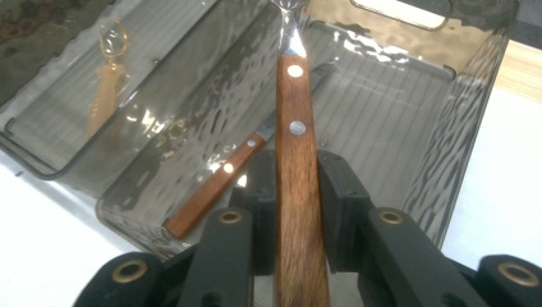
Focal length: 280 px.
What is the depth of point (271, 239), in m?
0.07
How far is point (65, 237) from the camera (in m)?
0.21
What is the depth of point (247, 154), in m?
0.22
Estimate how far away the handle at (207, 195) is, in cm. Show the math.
True size ≈ 9.8 cm
Edge pixels: (171, 234), (263, 138)
Size in the image = √((263 - 171)² + (234 - 138)²) = 133 px
Depth = focal length × true size / size in the image = 280 × 9.8 / 133 = 20.6 cm
